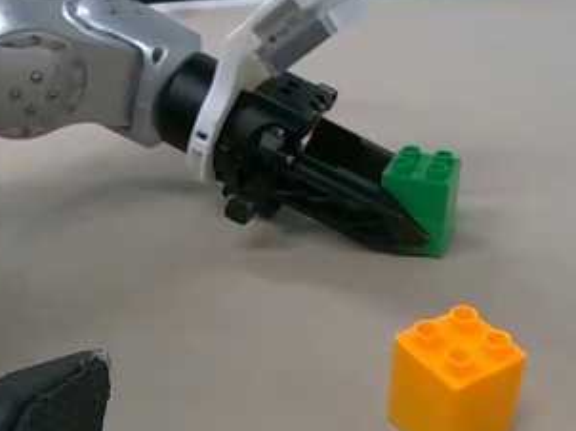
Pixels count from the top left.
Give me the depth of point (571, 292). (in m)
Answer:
Point (571, 292) sits about 0.323 meters away.
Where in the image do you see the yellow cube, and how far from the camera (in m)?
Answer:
(456, 386), 0.220 meters
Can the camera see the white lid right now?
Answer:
No.
